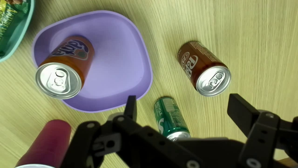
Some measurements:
The distance from the camera to point (130, 75) is 345 millimetres.
Of point (217, 127) and the green can at pixel (170, 114), the one with the larger depth is point (217, 127).
From the viewpoint of this photo, the plate at pixel (116, 56) is 319 millimetres away.
As the crow flies, point (163, 148) to point (99, 62) is 272 millimetres.
